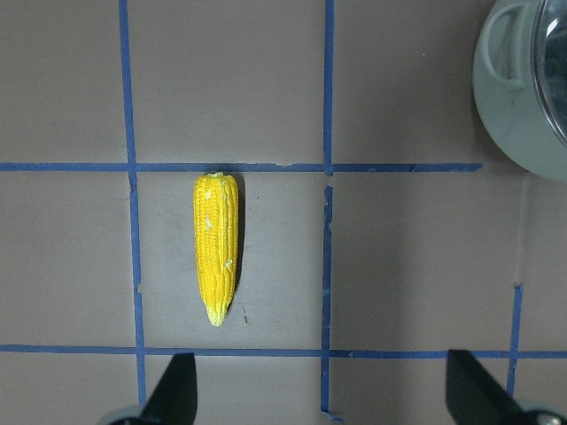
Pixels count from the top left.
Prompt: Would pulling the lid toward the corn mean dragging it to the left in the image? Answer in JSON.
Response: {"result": "yes"}

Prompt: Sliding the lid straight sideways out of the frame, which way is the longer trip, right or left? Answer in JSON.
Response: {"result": "left"}

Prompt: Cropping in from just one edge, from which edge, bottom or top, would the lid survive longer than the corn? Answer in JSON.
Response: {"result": "bottom"}

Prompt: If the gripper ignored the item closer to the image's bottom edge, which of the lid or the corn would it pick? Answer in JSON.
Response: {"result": "the lid"}

